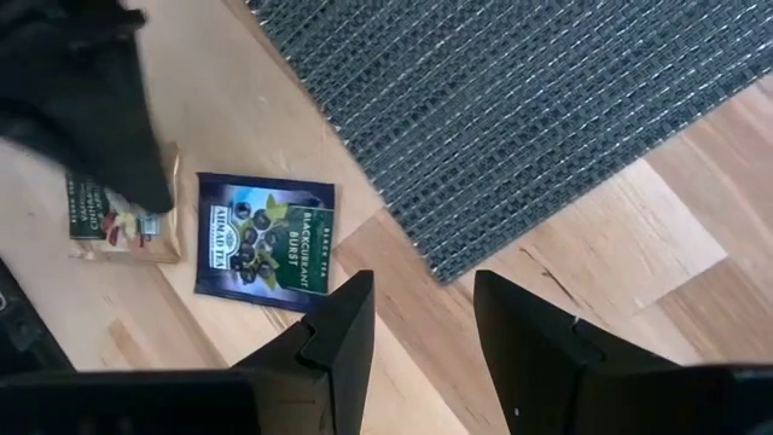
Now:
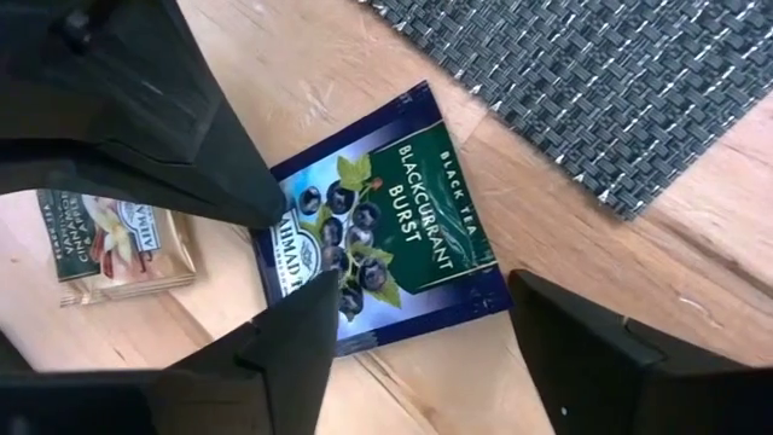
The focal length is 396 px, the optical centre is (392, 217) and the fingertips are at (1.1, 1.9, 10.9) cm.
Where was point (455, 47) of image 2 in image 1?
[374, 164]
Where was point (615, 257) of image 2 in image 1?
[435, 304]
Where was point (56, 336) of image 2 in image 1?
[55, 277]
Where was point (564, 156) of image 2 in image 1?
[419, 243]
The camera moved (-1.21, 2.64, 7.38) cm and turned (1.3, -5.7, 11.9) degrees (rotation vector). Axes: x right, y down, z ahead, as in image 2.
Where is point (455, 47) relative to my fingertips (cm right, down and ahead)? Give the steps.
In image 1: (374, 164)
Lens distortion: small
Without the rotation = (374, 164) rotated by (-1.3, 5.7, -11.9) degrees = (404, 174)
Parallax in y = 174 - 47 = 127 px
Pixels from centre = 174 - 217 = -43 px
Depth = (focal length * move down - pixels from centre * move ahead) / parallax = (396 * 2.64 - (-43) * 7.38) / 127 = (1045.44 - (-317.34)) / 127 = 1362.78 / 127 = 10.7 cm
Right of the camera = (x - centre x) * depth / focal length = (455 - 392) * 10.7 / 396 = 1.7 cm
Down from the camera = (y - centre y) * depth / focal length = (47 - 217) * 10.7 / 396 = -4.6 cm
Offset = (right, down, depth) - fingertips = (1.7, -4.6, 10.7) - (1.1, 1.9, 10.9) = (0.6, -6.5, -0.2) cm
Would closing now pinch that exact spot? no
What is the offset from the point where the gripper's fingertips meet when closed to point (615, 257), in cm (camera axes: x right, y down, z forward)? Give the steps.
In image 1: (435, 304)
Lens distortion: small
Without the rotation = (435, 304) rotated by (-1.3, 5.7, -11.9) degrees = (494, 300)
Parallax in x = 494 - 615 = -121 px
Pixels from centre = 494 - 392 = 102 px
Depth = (focal length * move right - pixels from centre * move ahead) / parallax = (396 * (-1.21) - 102 * 7.38) / (-121) = (-479.16 - 752.76) / (-121) = -1231.92 / (-121) = 10.2 cm
Right of the camera = (x - centre x) * depth / focal length = (615 - 392) * 10.2 / 396 = 5.7 cm
Down from the camera = (y - centre y) * depth / focal length = (257 - 217) * 10.2 / 396 = 1.0 cm
Offset = (right, down, depth) - fingertips = (5.7, 1.0, 10.2) - (1.1, 1.9, 10.9) = (4.6, -0.9, -0.7) cm
Would closing now pinch that exact spot? maybe
